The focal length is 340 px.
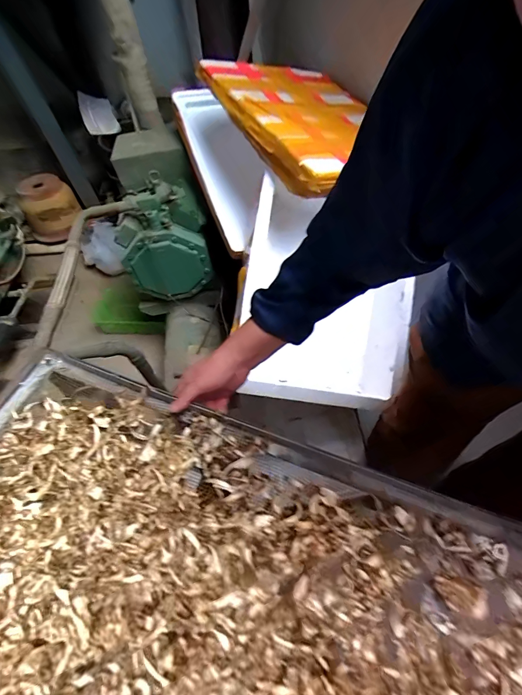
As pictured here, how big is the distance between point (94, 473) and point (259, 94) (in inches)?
37.39

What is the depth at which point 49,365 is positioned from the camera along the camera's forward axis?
1.866ft

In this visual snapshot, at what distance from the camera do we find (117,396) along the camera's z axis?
545 mm

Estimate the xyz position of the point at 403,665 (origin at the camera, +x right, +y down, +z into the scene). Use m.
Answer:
(0.155, 0.347, 0.371)

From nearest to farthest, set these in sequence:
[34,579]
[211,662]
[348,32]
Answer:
[211,662]
[34,579]
[348,32]

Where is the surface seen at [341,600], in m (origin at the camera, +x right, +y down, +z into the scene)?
(0.096, 0.299, 0.403)

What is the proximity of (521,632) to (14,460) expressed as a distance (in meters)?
0.67

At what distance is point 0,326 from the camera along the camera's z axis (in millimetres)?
1403

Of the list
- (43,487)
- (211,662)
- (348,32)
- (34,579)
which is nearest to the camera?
(211,662)

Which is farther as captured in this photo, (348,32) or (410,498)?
(348,32)

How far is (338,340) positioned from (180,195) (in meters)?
0.65

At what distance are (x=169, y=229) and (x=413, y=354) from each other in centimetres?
77.7

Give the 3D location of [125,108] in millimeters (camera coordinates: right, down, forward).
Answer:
(-715, -1258, 1791)

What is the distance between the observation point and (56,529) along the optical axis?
43.4 centimetres

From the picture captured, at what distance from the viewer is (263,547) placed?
428mm

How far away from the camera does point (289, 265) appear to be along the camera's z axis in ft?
1.52

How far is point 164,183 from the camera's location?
116.3 centimetres

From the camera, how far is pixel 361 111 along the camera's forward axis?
995 millimetres

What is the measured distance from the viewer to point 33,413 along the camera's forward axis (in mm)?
513

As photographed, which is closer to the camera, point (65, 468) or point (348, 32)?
point (65, 468)

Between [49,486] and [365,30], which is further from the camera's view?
[365,30]

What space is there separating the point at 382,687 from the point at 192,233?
1.07 metres

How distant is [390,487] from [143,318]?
1361mm
